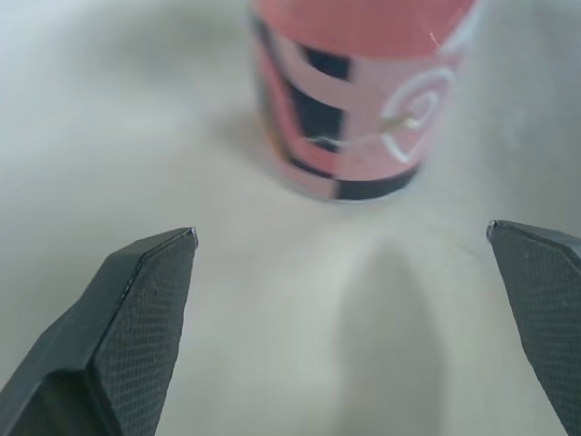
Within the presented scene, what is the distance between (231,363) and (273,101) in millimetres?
70

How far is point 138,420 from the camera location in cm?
6.6

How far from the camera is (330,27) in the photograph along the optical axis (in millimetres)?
91

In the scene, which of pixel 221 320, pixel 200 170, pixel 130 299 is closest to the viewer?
pixel 130 299

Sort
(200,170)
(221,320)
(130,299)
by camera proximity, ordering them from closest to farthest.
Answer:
(130,299)
(221,320)
(200,170)

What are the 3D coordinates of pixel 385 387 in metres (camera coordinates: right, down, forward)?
(0.022, 0.039, 0.097)

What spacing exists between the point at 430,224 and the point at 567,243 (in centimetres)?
5.4

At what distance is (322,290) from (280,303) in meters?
0.012

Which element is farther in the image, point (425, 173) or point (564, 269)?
point (425, 173)

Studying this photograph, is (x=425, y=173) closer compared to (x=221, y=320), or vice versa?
(x=221, y=320)

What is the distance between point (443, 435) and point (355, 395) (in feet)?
0.068

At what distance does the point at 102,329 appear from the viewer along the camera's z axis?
62 mm

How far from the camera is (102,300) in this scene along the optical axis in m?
0.066

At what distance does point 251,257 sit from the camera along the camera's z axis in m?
0.116

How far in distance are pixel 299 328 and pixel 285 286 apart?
1.2 centimetres

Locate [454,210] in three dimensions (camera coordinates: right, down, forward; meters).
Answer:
(0.051, -0.002, 0.130)

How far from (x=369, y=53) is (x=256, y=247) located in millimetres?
58

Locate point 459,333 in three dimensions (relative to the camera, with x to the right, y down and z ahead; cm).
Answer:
(4.3, 2.9, 10.5)

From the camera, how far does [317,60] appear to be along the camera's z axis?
9.7 centimetres

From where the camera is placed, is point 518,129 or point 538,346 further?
point 518,129

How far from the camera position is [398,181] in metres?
0.132

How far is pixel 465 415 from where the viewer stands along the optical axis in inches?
3.64

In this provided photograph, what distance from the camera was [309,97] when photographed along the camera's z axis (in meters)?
0.107
